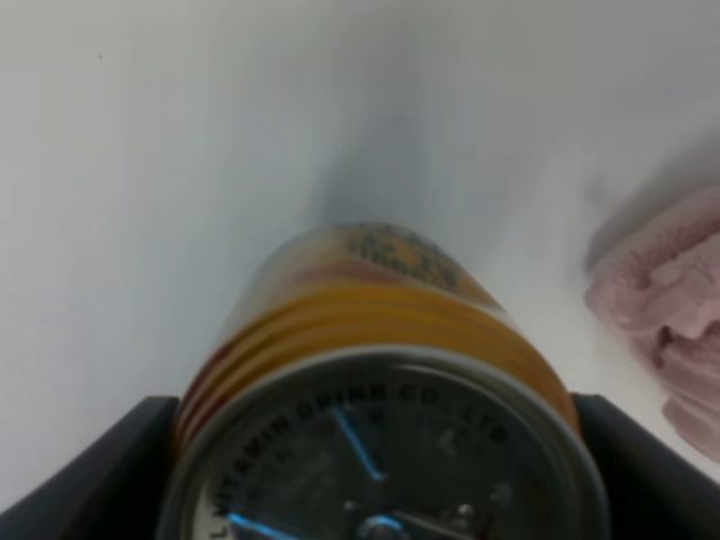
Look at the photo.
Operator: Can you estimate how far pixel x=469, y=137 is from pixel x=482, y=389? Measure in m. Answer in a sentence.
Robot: In the real scene, pixel x=482, y=389 and pixel x=469, y=137 are separated by 0.144 metres, point to point.
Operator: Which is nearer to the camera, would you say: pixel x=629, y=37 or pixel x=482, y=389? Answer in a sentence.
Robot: Looking at pixel x=629, y=37 and pixel x=482, y=389, what sits nearer the lens is pixel x=482, y=389.
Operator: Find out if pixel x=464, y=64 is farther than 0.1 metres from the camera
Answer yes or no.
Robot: yes
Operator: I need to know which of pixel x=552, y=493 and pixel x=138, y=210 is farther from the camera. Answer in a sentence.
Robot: Looking at pixel x=552, y=493 and pixel x=138, y=210, the one further back is pixel x=138, y=210.
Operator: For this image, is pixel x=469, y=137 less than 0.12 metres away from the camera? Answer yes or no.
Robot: no
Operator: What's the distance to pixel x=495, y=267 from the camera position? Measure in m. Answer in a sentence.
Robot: The camera sees pixel x=495, y=267 at a depth of 0.220 metres.
